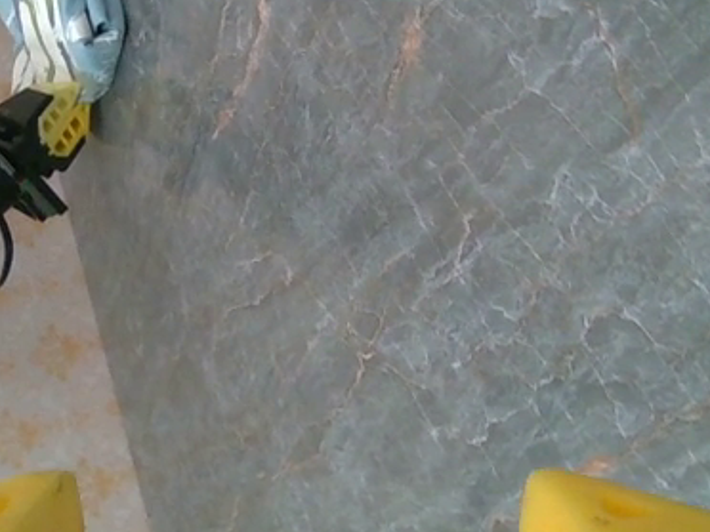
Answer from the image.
Query: Which is nearer to us in this shot, the spot at [695, 292] or the spot at [512, 296]? Reply in plain English.
Result: The spot at [695, 292], I think.
Query: Which is nearer to us in this shot, the spot at [405, 500] or the spot at [50, 468]? Reply in plain English.
Result: The spot at [405, 500], I think.
Query: Which is nearer to us in this shot, the spot at [168, 204] or the spot at [445, 456]? Reply in plain English.
Result: The spot at [445, 456], I think.
Query: the depth at the spot at [491, 479]? (Unit: cm) Round it. Reply in plain English.
Result: About 31 cm from the camera.
